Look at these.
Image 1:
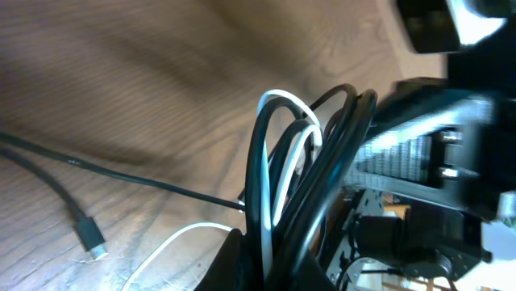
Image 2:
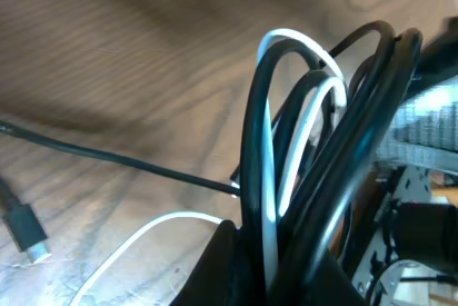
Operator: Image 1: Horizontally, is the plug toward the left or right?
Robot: Left
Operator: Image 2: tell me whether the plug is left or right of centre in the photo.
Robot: Left
